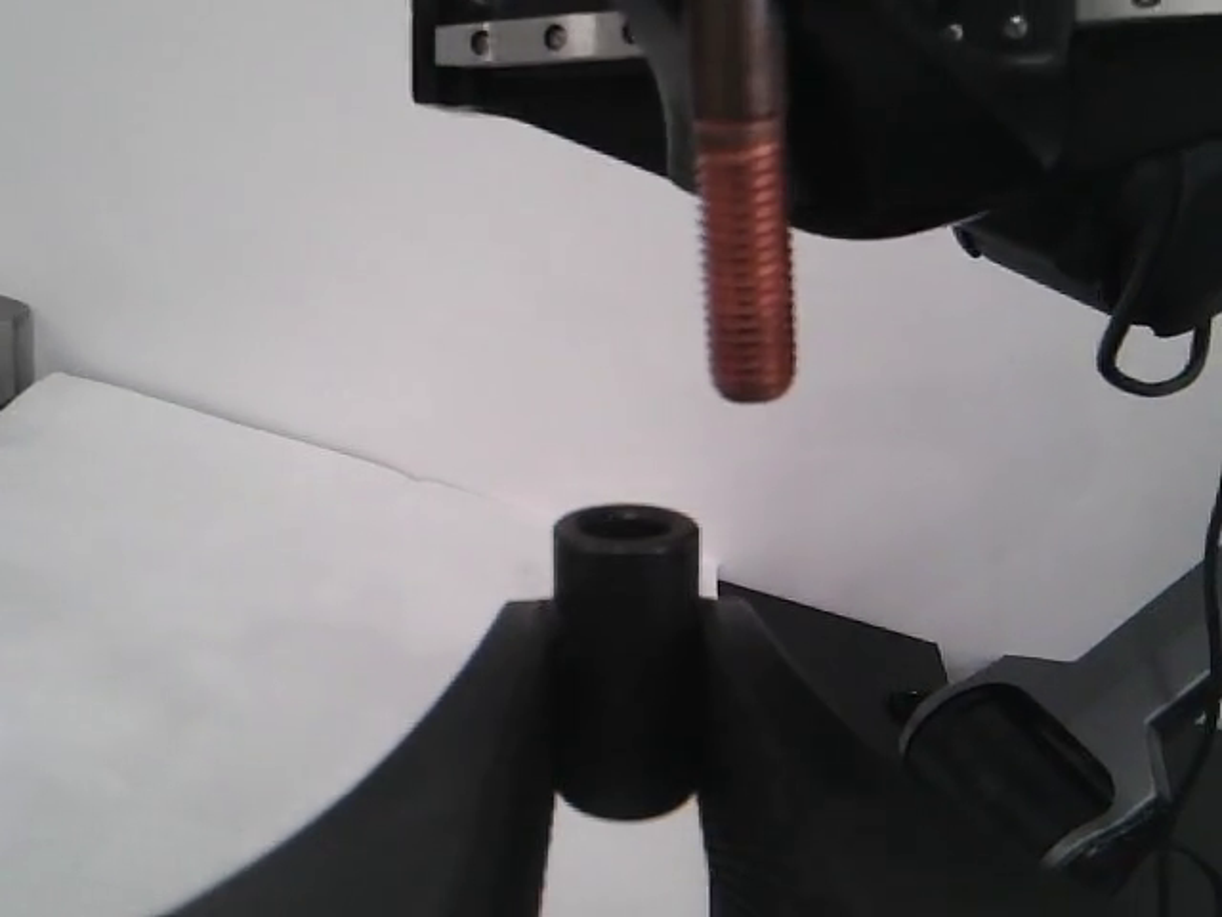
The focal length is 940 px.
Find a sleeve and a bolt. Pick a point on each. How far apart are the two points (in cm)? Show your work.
Sleeve: at (627, 660), depth ~ 10.5 cm
Bolt: at (739, 230), depth ~ 10.2 cm
Offset in the image plane ~ 4.9 cm
Depth offset = 10.5 - 10.2 = 0.3 cm
Straight-line distance = sqrt(offset in the image plane**2 + depth offset**2) = sqrt(4.9**2 + 0.3**2) = 4.9 cm
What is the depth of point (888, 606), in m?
0.76
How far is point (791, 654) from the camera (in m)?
0.72
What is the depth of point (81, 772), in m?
0.48
